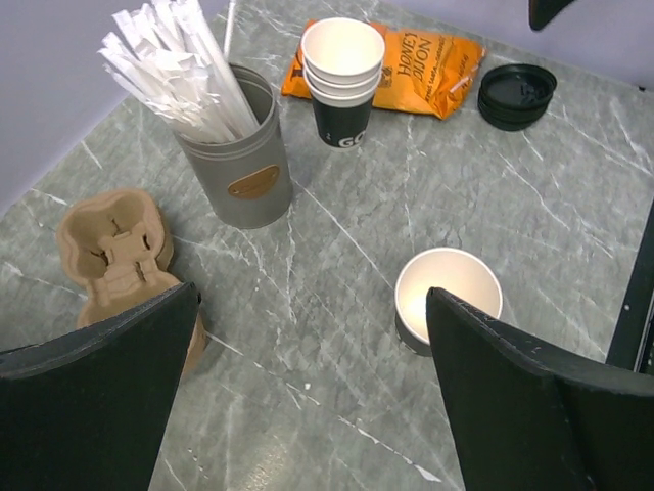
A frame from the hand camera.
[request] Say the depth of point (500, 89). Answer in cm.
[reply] about 54.1 cm
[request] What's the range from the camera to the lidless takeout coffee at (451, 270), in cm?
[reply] about 36.4 cm
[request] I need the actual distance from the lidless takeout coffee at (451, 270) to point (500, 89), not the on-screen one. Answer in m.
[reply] about 0.320 m
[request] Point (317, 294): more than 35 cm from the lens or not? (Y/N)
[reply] Y
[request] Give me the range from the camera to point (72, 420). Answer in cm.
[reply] about 7.8 cm
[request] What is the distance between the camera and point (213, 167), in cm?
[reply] about 38.0 cm
